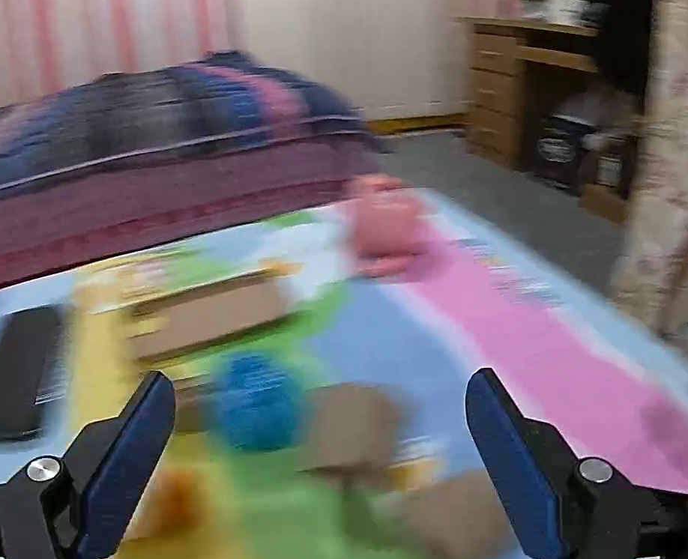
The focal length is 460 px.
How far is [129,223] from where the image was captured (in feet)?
3.460

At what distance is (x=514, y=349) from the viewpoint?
0.346 meters

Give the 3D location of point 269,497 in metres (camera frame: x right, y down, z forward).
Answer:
(-0.042, 0.128, 0.248)

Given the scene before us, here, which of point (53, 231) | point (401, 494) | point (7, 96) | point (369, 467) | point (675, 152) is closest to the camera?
point (369, 467)

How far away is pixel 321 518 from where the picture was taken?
0.774 feet

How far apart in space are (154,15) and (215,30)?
42.4 cm

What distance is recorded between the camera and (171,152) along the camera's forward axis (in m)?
1.019

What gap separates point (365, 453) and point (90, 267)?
387mm

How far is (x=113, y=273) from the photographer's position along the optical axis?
44.7cm

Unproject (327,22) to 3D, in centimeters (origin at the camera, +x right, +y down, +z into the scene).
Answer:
(-7.9, -142.4, 230.1)

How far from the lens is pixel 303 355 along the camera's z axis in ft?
1.163

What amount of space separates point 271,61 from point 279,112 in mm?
1427

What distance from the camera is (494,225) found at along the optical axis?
1.652 meters

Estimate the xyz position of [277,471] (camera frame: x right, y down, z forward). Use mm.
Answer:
(-39, 117, 264)

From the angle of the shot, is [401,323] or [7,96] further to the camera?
[7,96]

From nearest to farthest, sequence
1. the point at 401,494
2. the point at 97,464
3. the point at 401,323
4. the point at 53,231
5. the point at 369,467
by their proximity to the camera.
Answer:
1. the point at 97,464
2. the point at 369,467
3. the point at 401,494
4. the point at 401,323
5. the point at 53,231

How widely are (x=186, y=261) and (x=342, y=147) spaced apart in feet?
2.596

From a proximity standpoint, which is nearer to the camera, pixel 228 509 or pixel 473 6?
pixel 228 509

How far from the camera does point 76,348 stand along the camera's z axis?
35.8 centimetres

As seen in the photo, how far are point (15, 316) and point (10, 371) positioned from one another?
3.23 inches

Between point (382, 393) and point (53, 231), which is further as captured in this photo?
point (53, 231)

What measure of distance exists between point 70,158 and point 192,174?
1.037 ft

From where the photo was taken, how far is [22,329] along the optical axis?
13.79 inches
